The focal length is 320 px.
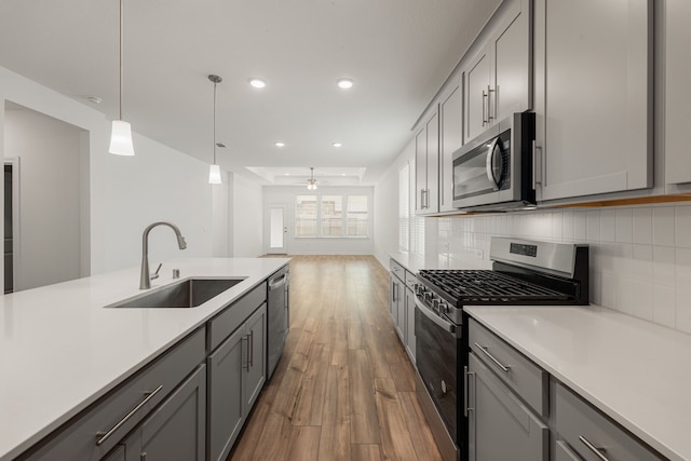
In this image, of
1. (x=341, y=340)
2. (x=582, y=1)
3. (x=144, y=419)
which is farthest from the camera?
(x=341, y=340)

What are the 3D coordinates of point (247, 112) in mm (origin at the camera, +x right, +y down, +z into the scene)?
(-1169, -1407, 3822)

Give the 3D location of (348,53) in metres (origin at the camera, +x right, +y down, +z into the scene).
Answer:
(0.02, -1.38, 2.50)

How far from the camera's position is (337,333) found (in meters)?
3.69

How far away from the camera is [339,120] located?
13.4 feet

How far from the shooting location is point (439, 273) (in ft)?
7.34

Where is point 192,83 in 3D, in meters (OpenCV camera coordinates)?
(-1.45, -1.39, 3.03)

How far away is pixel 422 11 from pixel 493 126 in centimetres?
97

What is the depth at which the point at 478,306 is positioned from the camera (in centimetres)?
148

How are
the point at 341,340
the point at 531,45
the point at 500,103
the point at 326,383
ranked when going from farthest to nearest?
1. the point at 341,340
2. the point at 326,383
3. the point at 500,103
4. the point at 531,45

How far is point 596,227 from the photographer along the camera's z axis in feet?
4.88

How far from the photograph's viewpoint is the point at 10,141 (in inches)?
146

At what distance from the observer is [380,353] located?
123 inches

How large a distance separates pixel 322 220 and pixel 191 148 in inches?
256

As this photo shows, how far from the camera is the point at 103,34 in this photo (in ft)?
7.40

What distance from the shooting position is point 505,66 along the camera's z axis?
1640 mm

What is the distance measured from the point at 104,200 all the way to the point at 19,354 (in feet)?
12.7

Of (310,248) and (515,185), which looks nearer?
(515,185)

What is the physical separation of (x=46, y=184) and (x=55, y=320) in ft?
11.5

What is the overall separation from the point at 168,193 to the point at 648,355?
6.38 metres

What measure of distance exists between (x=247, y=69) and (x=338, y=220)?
9.17 m

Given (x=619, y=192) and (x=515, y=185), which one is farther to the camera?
(x=515, y=185)

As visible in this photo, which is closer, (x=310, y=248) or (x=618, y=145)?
(x=618, y=145)
